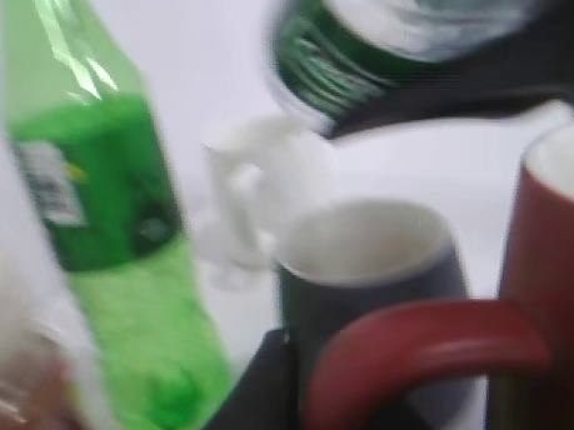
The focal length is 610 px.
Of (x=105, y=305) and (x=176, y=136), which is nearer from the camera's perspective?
(x=105, y=305)

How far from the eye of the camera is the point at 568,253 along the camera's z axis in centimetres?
8.1

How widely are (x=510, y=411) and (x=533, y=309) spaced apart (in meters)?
0.02

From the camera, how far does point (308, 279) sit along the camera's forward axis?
0.24 m

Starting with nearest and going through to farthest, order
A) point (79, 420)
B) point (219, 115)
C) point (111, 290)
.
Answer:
point (79, 420) → point (111, 290) → point (219, 115)

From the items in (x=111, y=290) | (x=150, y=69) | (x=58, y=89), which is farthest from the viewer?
(x=150, y=69)

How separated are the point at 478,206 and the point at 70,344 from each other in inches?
11.82

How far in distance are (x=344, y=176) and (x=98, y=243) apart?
339 mm

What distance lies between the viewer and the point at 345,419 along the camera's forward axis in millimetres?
82

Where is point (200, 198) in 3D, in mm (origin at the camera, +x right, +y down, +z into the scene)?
(-80, -16, 570)

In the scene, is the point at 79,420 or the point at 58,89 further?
the point at 58,89

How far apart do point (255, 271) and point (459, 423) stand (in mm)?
193

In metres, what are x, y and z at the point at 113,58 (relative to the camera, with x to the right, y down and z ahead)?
(-0.070, -0.063, 0.250)

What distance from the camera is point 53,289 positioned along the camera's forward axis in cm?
46.0

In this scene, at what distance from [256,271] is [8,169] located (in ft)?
0.60

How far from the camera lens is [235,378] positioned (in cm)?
32.8

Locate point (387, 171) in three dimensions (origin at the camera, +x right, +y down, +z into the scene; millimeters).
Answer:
(91, -39, 557)

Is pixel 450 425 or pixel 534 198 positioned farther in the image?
pixel 450 425

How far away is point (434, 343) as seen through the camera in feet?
0.27

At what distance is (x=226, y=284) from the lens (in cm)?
42.0

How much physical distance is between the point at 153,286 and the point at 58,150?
7.3 cm

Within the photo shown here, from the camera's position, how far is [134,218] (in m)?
0.26

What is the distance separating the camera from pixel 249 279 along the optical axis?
1.382 ft
